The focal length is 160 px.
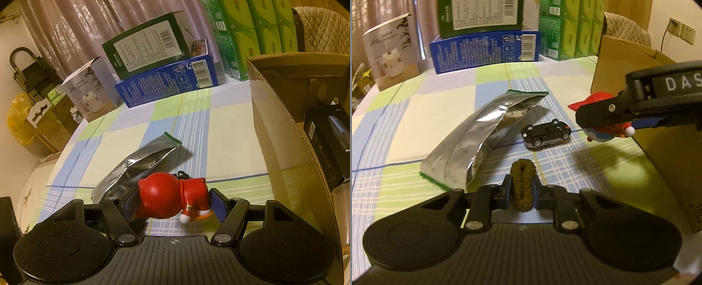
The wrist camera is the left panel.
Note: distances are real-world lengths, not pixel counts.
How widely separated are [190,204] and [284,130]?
0.09m

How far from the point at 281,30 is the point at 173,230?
0.52 meters

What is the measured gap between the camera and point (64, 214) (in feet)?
0.22

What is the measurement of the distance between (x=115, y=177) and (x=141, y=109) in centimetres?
27.0

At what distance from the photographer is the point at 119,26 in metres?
1.03

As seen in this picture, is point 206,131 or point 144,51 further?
point 144,51

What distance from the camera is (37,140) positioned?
117.8 cm

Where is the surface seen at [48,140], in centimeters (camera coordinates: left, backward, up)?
(110.2, -112.2, 10.1)

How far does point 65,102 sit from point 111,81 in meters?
0.81

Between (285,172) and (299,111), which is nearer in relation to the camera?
(285,172)

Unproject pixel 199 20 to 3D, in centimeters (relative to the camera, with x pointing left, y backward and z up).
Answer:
(-19.8, -96.2, 101.9)

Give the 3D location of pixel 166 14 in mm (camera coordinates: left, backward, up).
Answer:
(18, -266, 300)

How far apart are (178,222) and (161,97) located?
0.34m

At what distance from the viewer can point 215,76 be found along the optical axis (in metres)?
0.37

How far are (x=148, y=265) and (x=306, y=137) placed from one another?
0.922 ft

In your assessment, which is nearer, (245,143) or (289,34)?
(245,143)

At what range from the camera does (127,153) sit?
344 millimetres

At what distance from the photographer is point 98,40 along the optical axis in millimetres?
1134

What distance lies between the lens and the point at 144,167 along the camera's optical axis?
0.802ft

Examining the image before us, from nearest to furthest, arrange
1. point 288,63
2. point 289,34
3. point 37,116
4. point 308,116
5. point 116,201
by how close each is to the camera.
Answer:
point 116,201 → point 288,63 → point 308,116 → point 289,34 → point 37,116

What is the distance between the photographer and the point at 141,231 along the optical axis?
8.51 inches

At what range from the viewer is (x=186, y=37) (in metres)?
0.34

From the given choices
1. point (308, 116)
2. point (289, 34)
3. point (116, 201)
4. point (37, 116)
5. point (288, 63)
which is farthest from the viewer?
point (37, 116)
